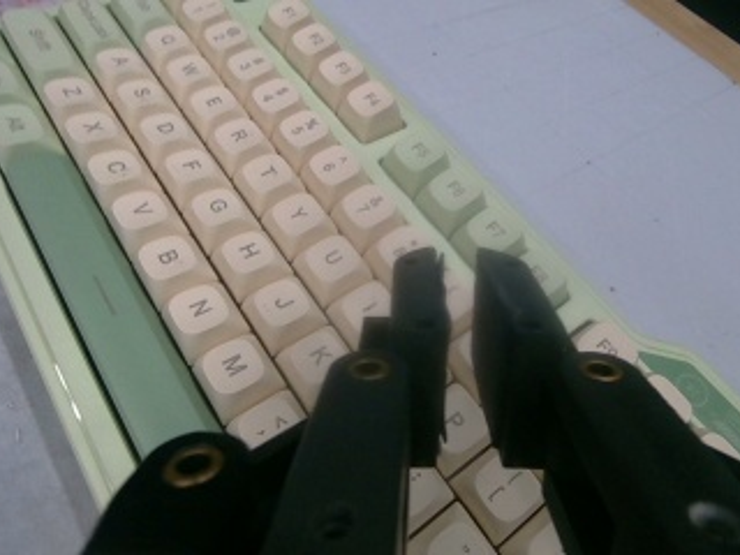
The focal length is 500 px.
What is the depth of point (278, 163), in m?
0.160
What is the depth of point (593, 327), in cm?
12.9
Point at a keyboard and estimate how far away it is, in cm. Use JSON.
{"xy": [206, 174], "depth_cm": 15.4}
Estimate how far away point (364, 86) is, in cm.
17.9
